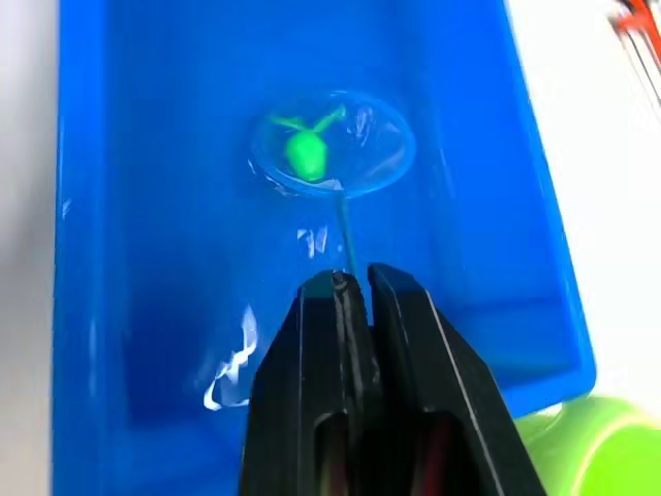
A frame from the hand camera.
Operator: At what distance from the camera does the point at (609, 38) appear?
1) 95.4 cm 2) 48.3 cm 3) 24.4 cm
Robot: 2
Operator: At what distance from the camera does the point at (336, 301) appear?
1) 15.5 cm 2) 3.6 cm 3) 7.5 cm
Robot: 3
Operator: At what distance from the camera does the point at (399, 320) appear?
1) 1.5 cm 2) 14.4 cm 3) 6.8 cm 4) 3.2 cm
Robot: 3
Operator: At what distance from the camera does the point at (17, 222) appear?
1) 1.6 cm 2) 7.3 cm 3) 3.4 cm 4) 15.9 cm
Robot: 4
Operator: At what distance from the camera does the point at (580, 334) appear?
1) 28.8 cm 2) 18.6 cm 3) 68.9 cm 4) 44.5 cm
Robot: 2
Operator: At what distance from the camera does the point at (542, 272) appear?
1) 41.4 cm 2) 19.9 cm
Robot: 2
